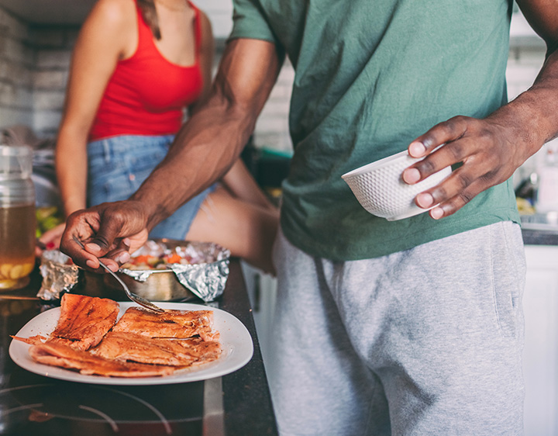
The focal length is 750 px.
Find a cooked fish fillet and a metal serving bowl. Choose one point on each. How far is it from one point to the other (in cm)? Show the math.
Cooked fish fillet: pixel (93, 362), depth ~ 82.9 cm
Metal serving bowl: pixel (169, 279), depth ~ 112.2 cm
Gap in the image plane ~ 7.9 cm
Depth gap = 112.2 - 82.9 = 29.3 cm
Straight-line distance = sqrt(gap in the image plane**2 + depth gap**2) = sqrt(7.9**2 + 29.3**2) = 30.3 cm
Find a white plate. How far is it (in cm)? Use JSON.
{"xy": [211, 369], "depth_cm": 83.3}
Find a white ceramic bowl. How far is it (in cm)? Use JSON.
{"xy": [390, 187], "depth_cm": 86.2}
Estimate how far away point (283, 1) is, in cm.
128.7
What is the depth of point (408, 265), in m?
1.09
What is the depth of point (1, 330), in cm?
99.4
